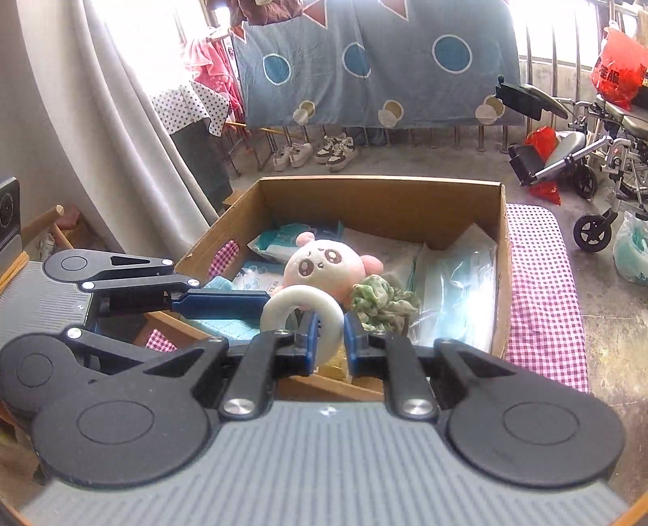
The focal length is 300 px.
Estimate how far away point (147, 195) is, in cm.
110.9
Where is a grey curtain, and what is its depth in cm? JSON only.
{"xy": [134, 142], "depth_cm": 104.2}
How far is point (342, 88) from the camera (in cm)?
162.6
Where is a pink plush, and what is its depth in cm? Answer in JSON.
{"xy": [324, 262], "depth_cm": 34.7}
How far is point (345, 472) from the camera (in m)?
0.042
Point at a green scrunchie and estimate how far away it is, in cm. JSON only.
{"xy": [380, 299], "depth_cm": 32.5}
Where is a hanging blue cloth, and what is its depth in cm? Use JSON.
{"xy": [364, 60], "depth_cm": 145.6}
